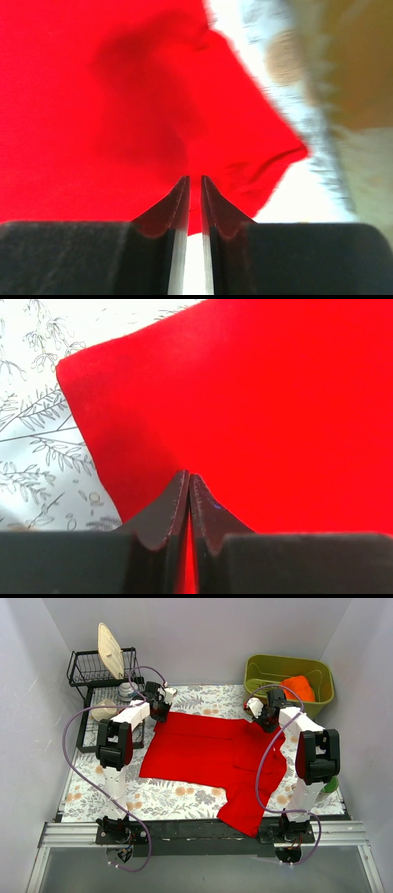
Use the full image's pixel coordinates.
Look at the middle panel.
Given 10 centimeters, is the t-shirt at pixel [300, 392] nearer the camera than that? No.
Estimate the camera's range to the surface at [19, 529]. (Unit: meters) 0.189 meters.
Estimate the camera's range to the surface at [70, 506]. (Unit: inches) 7.1 inches.
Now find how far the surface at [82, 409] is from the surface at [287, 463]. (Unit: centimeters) 10.9 centimeters.
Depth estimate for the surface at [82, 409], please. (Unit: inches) 6.4 inches.
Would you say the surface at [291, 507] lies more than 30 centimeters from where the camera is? No.
